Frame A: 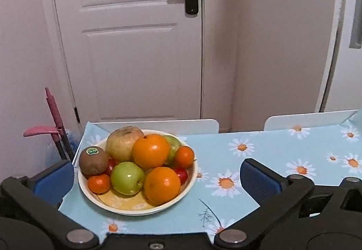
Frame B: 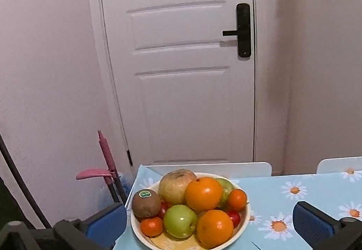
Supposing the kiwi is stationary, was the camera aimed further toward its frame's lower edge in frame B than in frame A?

no

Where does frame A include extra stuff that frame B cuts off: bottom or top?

bottom

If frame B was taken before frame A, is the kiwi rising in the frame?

yes

